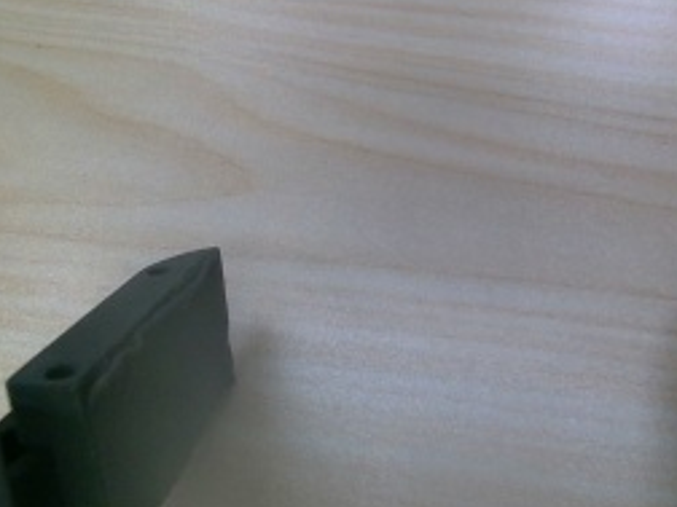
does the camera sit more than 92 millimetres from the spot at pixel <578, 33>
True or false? True
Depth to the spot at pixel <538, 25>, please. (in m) 0.134 metres
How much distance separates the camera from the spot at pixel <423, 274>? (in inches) 4.3 inches
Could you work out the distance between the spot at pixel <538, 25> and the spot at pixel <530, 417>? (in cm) 9.3 centimetres
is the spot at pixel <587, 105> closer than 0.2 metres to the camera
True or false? True
